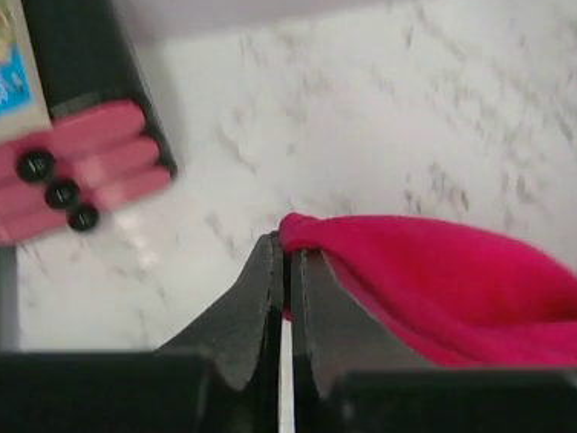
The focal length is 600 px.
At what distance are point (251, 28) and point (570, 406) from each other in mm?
704

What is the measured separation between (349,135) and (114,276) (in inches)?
11.05

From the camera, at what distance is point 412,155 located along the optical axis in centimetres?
63.0

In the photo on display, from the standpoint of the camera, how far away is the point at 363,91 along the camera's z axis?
2.167 feet

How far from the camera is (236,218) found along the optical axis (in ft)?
1.996

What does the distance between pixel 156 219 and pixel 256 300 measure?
52.6cm

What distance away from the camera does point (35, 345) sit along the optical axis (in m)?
0.565

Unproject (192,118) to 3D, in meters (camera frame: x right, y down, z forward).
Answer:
(-0.105, -0.107, 0.651)

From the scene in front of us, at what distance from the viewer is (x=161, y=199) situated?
2.023 feet

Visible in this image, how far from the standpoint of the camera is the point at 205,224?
606 mm

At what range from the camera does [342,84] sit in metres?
0.664

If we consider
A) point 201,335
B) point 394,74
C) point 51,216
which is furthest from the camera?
point 394,74

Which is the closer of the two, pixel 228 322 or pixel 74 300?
pixel 228 322

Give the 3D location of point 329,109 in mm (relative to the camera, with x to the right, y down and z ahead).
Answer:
(45, -118, 653)

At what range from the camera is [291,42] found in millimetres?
686

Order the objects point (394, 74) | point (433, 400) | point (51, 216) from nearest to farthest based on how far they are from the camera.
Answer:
point (433, 400)
point (51, 216)
point (394, 74)

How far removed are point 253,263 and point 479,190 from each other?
1.761 ft

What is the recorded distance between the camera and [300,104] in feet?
2.149

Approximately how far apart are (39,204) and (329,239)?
0.448m

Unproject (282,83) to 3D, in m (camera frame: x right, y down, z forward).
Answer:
(-0.007, -0.150, 0.666)

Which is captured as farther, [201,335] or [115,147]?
[115,147]

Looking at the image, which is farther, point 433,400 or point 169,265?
point 169,265
